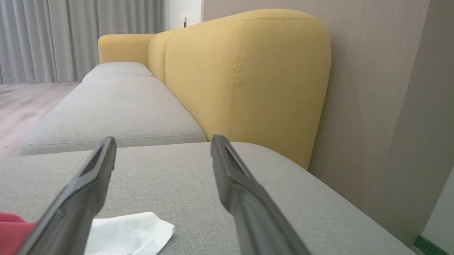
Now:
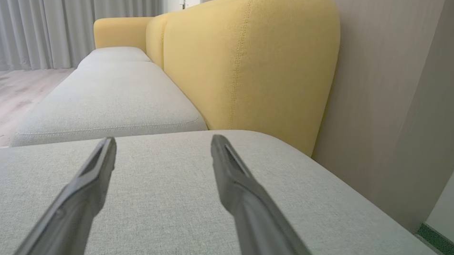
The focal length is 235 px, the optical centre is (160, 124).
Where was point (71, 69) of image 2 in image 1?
[76, 83]
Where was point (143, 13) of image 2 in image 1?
[146, 29]
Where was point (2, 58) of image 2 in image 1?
[7, 71]
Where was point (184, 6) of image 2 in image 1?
[185, 24]
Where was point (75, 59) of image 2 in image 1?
[79, 74]
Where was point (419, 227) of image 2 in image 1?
[416, 239]
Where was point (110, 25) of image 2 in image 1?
[114, 41]
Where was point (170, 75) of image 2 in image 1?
[171, 89]
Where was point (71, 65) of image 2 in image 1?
[75, 79]
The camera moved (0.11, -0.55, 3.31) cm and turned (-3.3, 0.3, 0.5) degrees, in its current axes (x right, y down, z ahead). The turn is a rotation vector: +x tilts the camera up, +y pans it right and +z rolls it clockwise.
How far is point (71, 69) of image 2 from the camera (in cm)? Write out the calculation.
Same point in image 1: (76, 83)
Lens distortion: small
With the camera's turn undone = (76, 83) rotated by (3.3, -0.3, -0.5) degrees = (73, 70)
Shift in x = 73 − 71 = 2 px, too small to triangulate
Estimated depth ≈ 343.6 cm
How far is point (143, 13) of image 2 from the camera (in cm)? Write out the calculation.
Same point in image 1: (146, 29)
Lens distortion: small
With the camera's turn undone = (146, 29) rotated by (3.3, -0.3, -0.5) degrees = (143, 13)
Shift in x = 143 − 143 = 0 px, too small to triangulate
Estimated depth ≈ 343.1 cm
